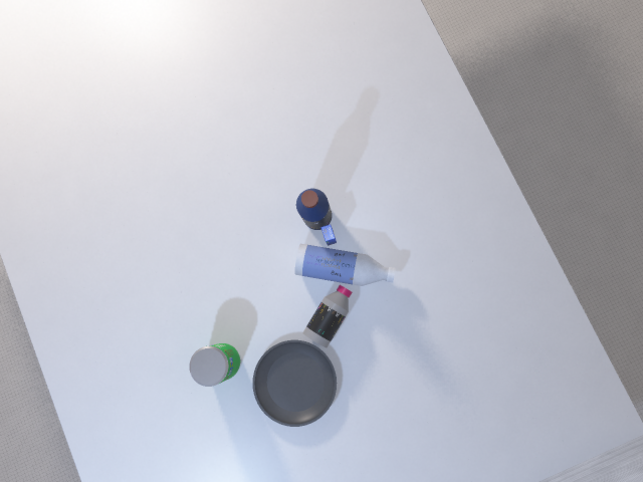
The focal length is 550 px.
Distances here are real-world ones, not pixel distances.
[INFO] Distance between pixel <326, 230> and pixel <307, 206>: 110 mm
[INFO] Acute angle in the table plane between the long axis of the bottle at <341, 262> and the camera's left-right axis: 10 degrees
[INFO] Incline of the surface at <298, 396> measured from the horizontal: 0 degrees
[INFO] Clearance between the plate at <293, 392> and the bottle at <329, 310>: 9 mm
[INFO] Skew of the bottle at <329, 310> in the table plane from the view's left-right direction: 59 degrees
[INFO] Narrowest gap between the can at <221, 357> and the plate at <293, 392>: 34 mm
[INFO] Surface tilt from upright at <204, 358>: 90 degrees
